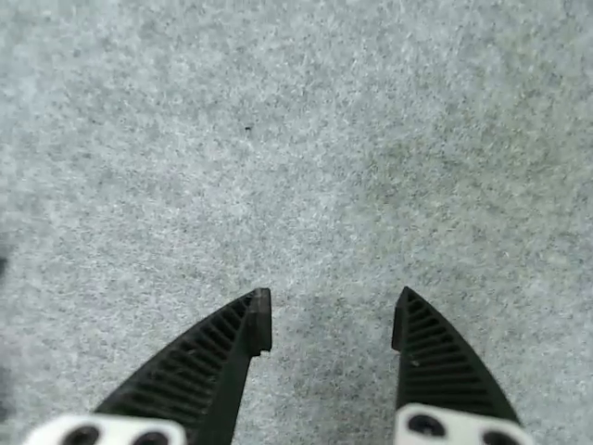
Can you tell if pixel (78, 344) is closer to the camera than pixel (402, 87)?
no
how far apart pixel (140, 410) and pixel (534, 37)
Use a full sentence.
The actual distance between pixel (140, 410) and pixel (534, 37) is close to 0.179 m.
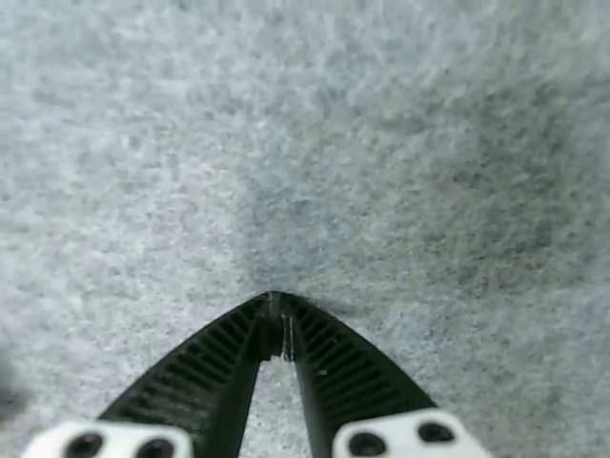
Can you tell if pixel (157, 109) is closer to the camera than pixel (104, 353)?
yes
how far apart pixel (294, 111) and pixel (487, 239)
Use a full sentence.
The actual distance between pixel (294, 111) and pixel (487, 239) is close to 0.056 m.
